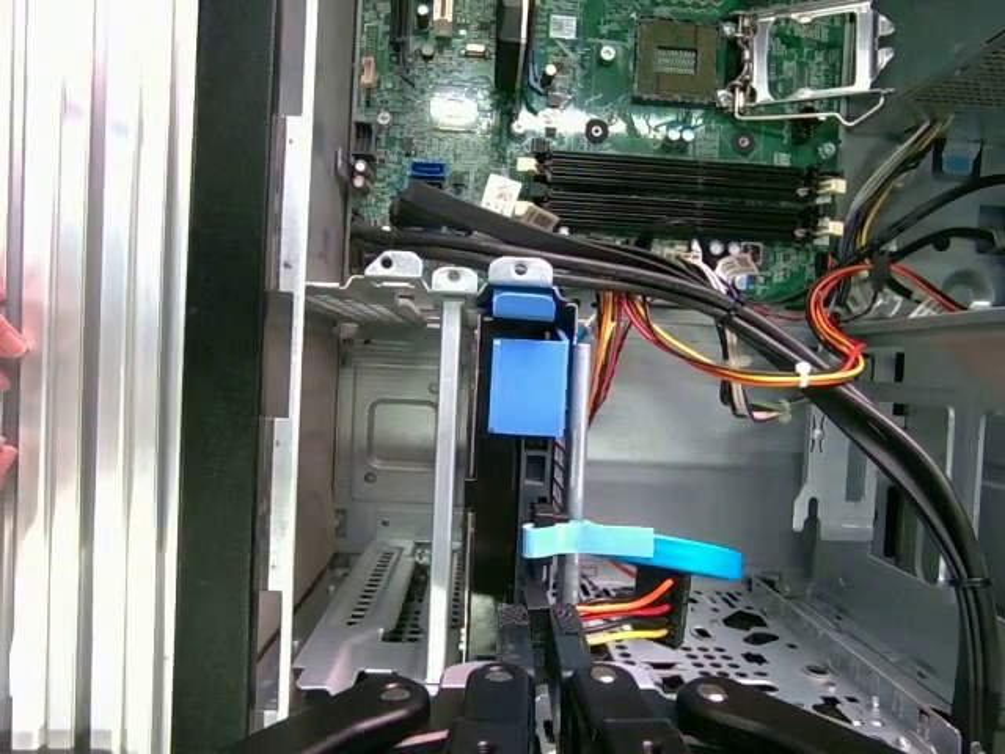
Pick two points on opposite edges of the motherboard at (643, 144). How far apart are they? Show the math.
True size ≈ 24.1 cm
Edge pixels: (355, 132), (838, 153)
Size in pixels = √((838 − 355)² + (153 − 132)²) = 483 px
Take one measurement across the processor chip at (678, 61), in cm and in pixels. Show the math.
True size ≈ 4.0 cm
Edge pixels: (634, 59), (714, 63)
Size in pixels = √((714 − 634)² + (63 − 59)²) = 80 px
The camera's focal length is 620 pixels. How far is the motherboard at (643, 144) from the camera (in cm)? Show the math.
Distance from the camera = focal length × true size ÷ size in pixels = 620 × 24.1 ÷ 483 = 30.9 cm
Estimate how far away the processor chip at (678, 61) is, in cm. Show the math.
Distance from the camera = focal length × true size ÷ size in pixels = 620 × 4.0 ÷ 80 = 31.0 cm
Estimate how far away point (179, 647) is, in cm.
15.0
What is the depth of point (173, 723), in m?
0.150
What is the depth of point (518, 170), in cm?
29.3
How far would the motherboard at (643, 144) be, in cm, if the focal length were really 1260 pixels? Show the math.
Distance from the camera = focal length × true size ÷ size in pixels = 1260 × 24.1 ÷ 483 = 62.9 cm
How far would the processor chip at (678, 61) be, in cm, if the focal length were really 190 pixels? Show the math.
Distance from the camera = focal length × true size ÷ size in pixels = 190 × 4.0 ÷ 80 = 9.5 cm
